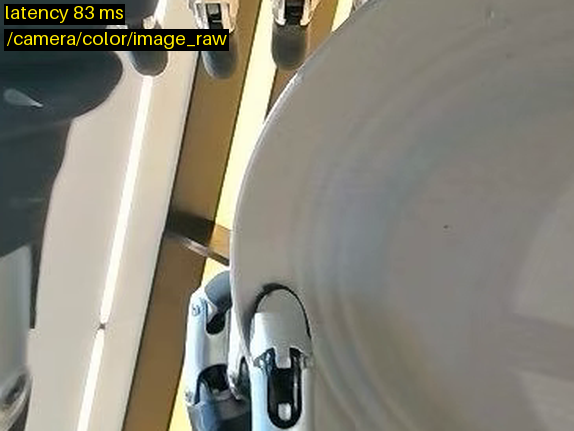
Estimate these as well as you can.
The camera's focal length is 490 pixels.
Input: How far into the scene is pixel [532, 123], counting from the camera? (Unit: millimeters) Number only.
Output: 143
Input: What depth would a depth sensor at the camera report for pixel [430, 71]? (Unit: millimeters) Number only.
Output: 126
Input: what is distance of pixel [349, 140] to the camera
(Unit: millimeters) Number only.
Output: 134
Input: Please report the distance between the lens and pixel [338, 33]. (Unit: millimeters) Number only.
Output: 111
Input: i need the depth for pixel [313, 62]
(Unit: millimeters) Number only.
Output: 114
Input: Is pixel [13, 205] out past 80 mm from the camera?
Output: No.
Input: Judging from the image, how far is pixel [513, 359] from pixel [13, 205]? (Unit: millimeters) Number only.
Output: 167
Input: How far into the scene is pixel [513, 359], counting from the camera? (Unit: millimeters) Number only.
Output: 176
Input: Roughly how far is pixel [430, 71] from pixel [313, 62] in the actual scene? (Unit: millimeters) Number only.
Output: 31
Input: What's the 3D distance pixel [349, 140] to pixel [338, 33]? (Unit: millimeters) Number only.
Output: 31
